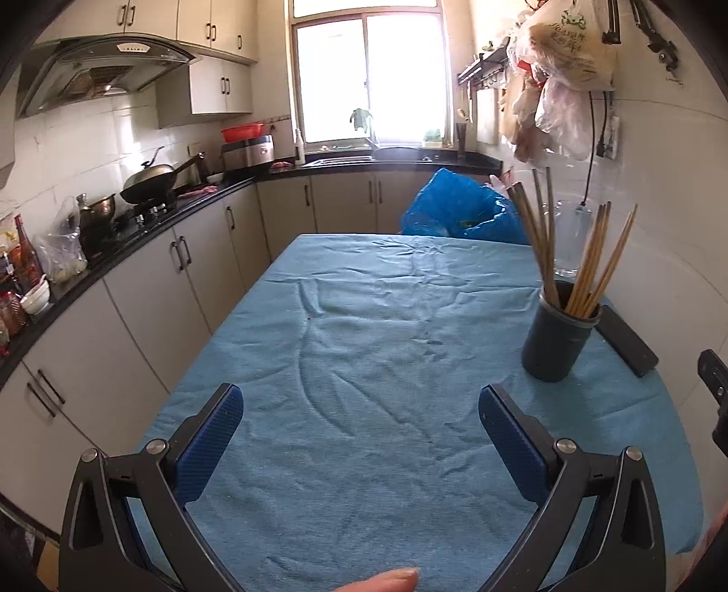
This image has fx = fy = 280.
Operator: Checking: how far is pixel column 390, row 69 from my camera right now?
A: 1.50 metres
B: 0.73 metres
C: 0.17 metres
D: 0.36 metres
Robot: A
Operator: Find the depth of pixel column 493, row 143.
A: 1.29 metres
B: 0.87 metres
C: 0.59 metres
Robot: A
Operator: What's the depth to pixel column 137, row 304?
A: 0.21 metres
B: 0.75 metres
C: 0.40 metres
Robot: B
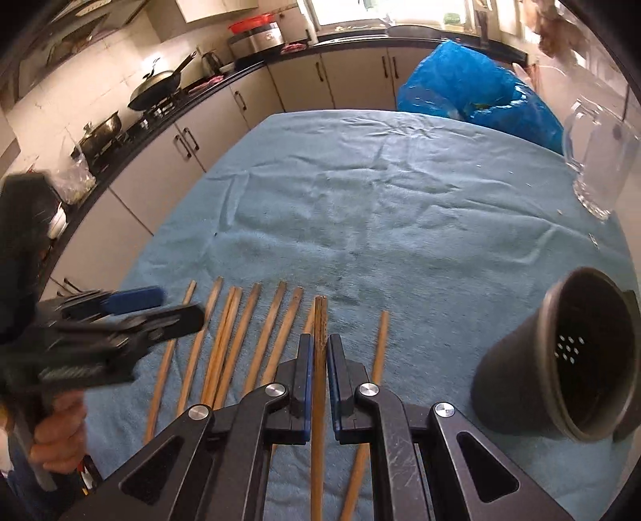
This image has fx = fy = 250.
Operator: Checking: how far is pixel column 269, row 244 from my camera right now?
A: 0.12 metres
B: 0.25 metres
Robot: B
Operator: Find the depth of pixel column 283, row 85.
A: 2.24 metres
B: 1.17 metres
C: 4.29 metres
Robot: B
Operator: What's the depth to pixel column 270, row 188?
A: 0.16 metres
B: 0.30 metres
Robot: B
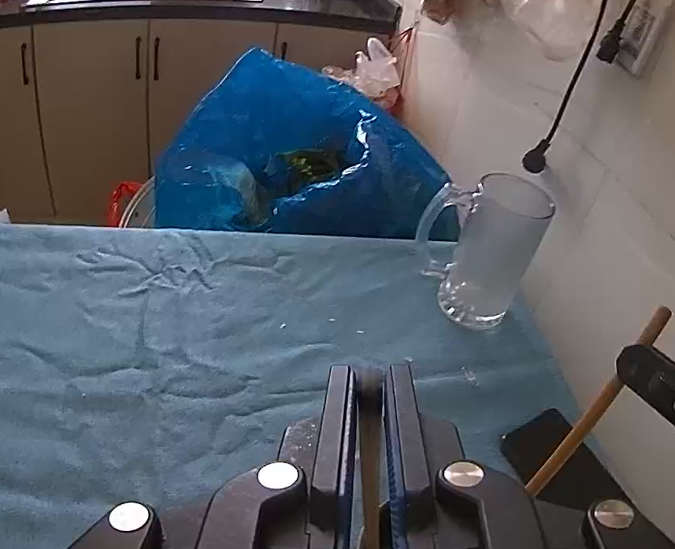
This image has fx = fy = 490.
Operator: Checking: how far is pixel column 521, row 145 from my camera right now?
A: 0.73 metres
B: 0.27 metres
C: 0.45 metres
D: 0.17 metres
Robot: A
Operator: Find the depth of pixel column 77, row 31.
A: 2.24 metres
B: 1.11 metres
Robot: B
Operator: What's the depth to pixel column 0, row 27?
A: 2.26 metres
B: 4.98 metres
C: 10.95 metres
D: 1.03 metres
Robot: D
